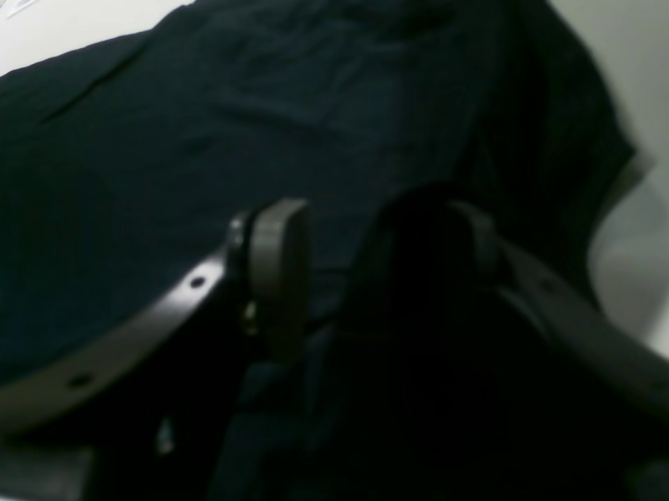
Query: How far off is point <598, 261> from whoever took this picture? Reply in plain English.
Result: Point <598, 261> is at a depth of 14.6 cm.
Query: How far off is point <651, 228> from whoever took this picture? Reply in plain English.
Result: Point <651, 228> is at a depth of 14.5 cm.
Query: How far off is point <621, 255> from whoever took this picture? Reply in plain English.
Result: Point <621, 255> is at a depth of 14.6 cm.
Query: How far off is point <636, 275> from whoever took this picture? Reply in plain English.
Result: Point <636, 275> is at a depth of 14.1 cm.
